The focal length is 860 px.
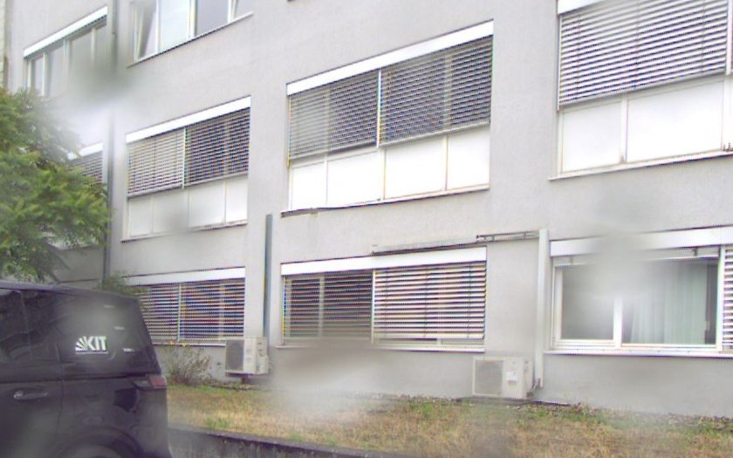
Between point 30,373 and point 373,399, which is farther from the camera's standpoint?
point 373,399

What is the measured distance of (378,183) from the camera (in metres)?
14.0

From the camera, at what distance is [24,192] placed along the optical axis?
15.1 m

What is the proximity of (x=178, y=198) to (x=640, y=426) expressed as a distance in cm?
1171

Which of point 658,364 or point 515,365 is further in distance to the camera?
point 515,365

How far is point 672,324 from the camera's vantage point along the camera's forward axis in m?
10.9

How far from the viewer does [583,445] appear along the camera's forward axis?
677 cm

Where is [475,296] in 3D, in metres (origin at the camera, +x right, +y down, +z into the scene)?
(1.52, 0.93, 12.48)

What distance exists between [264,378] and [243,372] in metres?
0.40

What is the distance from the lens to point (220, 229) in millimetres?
16332

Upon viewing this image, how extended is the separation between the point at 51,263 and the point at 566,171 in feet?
45.2

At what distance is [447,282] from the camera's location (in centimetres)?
1281

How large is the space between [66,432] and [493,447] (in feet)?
10.5

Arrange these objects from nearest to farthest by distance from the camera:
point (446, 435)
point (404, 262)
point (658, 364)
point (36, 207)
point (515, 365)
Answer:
point (446, 435)
point (658, 364)
point (515, 365)
point (404, 262)
point (36, 207)

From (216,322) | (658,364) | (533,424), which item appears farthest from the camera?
(216,322)

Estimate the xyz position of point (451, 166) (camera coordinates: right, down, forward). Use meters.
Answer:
(1.21, -0.86, 13.12)

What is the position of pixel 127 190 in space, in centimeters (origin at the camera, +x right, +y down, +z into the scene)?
(-535, -84, 1899)

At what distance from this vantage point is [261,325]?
1517cm

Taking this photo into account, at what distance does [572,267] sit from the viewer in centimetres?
1318

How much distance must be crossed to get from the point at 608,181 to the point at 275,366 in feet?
21.4

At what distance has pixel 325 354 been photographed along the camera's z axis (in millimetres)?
14186

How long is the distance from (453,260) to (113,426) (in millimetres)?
7712
